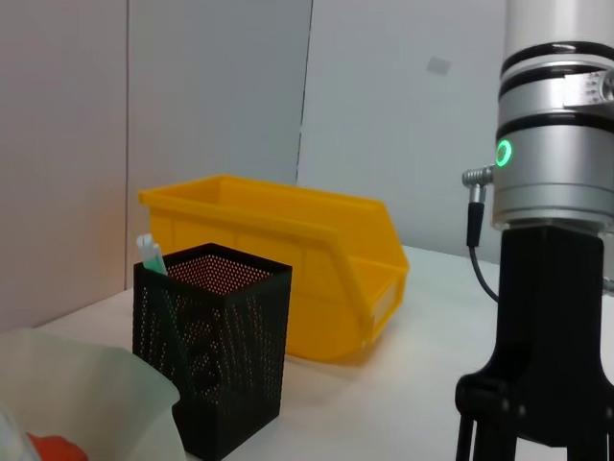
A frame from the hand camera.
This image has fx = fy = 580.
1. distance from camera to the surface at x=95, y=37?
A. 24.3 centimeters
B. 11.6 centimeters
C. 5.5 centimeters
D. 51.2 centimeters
D.
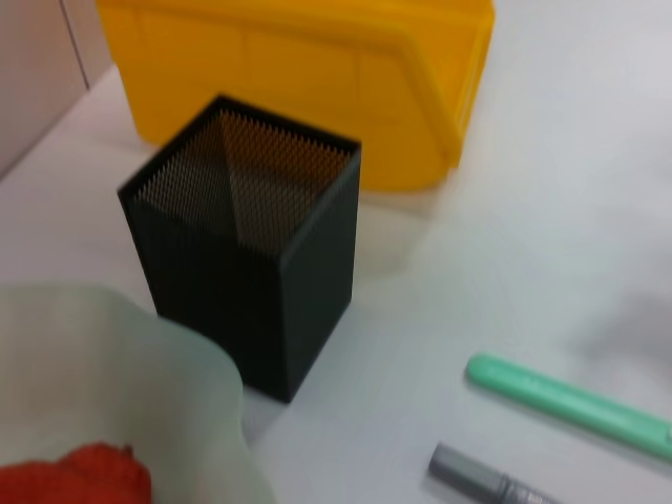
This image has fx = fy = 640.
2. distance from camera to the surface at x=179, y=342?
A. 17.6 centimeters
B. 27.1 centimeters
B.
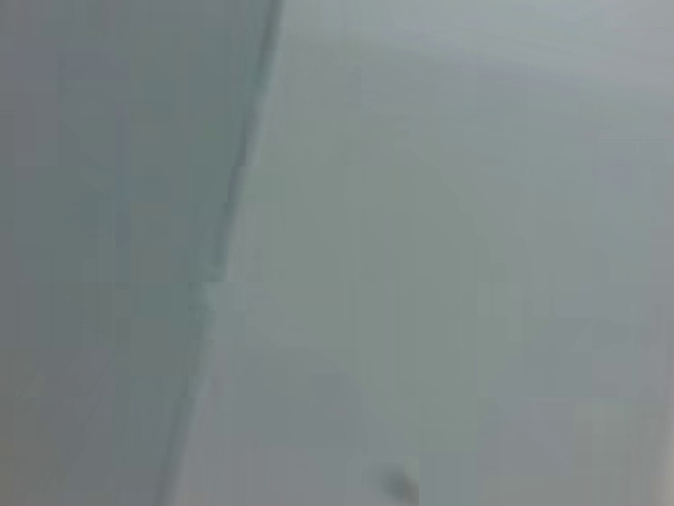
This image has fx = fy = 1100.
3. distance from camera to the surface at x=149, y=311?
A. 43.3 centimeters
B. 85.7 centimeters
B.
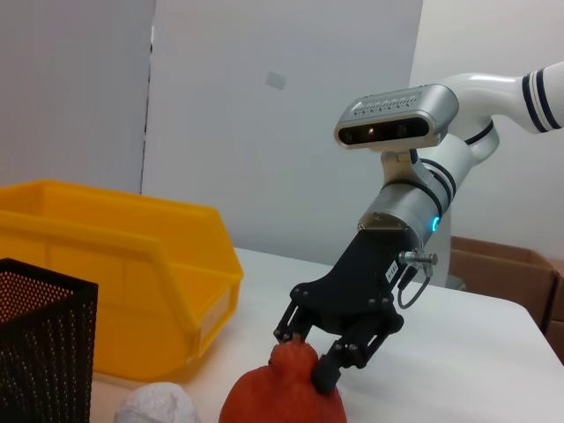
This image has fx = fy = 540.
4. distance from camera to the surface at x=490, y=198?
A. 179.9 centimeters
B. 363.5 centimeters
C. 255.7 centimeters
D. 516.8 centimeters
C.
